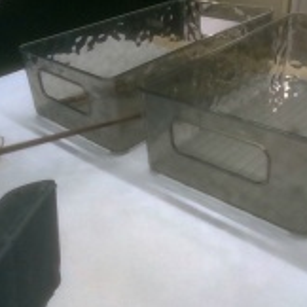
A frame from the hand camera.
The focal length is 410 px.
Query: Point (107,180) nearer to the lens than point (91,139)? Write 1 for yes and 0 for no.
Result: 1
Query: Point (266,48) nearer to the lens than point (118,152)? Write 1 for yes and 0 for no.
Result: 0
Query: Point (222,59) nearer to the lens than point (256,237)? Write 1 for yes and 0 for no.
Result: 0
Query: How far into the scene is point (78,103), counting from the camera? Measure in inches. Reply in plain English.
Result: The range from the camera to point (78,103) is 15.9 in.
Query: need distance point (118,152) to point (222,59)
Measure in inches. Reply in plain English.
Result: Point (222,59) lies at a distance from point (118,152) of about 5.3 in.
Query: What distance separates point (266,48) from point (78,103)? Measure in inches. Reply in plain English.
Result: The direct distance between point (266,48) and point (78,103) works out to 8.6 in.
